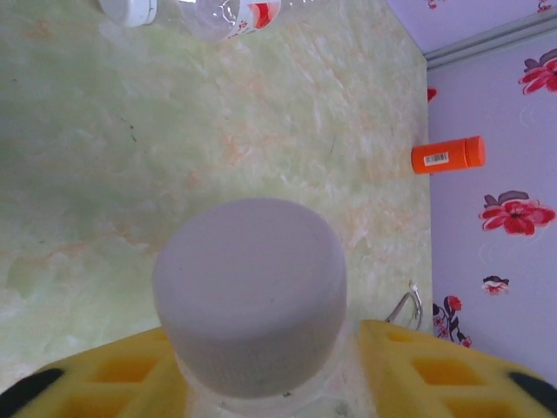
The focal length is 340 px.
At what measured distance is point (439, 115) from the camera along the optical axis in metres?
0.761

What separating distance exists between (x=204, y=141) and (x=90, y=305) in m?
0.140

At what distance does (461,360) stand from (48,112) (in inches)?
8.64

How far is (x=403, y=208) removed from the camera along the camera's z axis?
56.9cm

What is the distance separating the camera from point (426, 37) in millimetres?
713

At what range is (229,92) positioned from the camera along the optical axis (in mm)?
291

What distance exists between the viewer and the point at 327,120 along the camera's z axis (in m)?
0.407

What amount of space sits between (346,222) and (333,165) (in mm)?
72

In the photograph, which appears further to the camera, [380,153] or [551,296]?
[551,296]

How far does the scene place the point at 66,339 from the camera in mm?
186

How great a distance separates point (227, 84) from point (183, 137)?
0.230 feet

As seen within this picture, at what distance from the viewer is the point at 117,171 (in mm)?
214

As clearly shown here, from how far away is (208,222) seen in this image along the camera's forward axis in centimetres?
7.0

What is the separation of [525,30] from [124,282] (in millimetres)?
823

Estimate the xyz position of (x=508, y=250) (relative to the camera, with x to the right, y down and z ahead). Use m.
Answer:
(0.435, 0.079, 0.640)

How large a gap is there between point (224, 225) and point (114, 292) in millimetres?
171

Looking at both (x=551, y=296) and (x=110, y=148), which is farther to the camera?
(x=551, y=296)

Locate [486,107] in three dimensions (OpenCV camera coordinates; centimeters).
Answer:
(43.0, -20.9, 69.9)

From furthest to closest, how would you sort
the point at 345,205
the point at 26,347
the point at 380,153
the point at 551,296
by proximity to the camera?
the point at 551,296
the point at 380,153
the point at 345,205
the point at 26,347

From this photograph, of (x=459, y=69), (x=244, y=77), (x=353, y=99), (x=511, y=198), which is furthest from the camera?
(x=459, y=69)

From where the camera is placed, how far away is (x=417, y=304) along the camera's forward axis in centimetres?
57.6

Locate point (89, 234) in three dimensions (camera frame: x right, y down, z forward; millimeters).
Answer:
(-111, 15, 199)

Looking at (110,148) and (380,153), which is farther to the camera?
(380,153)
